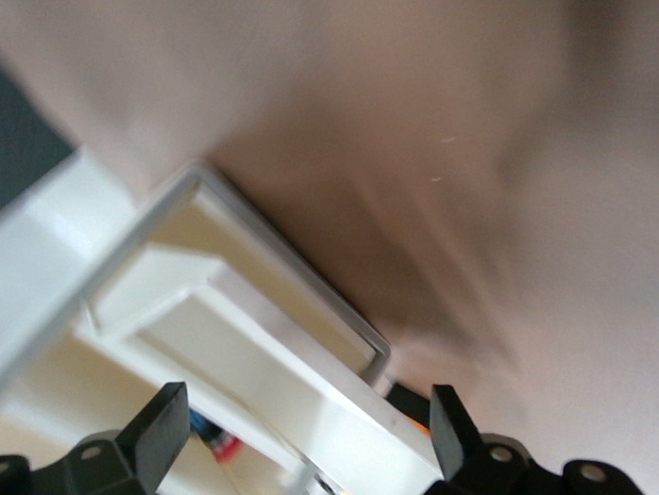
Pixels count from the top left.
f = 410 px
Prompt: Camera-to-drawer near (257, 320) range (inches)?
Response: About 7.3 inches.

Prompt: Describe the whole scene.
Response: A blurry, tilted view shows a white and cream compartment with a grey rim, next to a broad brownish-pink surface with soft shadows. A small red and blue item and a few other things are partly visible inside or near the compartment. Two black gripper fingers reach in from the bottom edge.

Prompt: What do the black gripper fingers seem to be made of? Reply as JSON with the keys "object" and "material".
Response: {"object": "black gripper fingers", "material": "plastic or metal"}

Prompt: What is the true 3D distance from pixel (476, 92) to the drawer near (257, 320) (inches)?
Response: About 5.0 inches.

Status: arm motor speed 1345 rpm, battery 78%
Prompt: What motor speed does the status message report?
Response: 1345 rpm

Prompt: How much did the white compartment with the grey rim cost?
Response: The photo doesn't show its price, so I can't tell.

